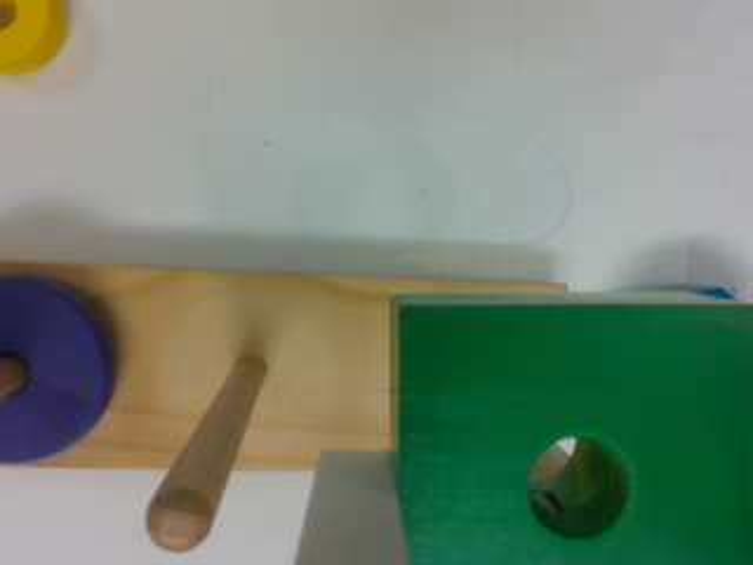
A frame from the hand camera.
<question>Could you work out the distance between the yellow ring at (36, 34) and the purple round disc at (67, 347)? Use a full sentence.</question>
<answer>Between the yellow ring at (36, 34) and the purple round disc at (67, 347), the distance is 0.130 m.</answer>
